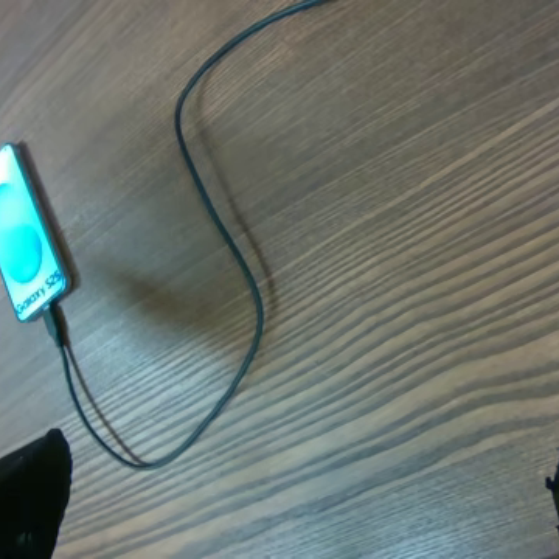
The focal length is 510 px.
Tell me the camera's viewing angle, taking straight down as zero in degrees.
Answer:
28
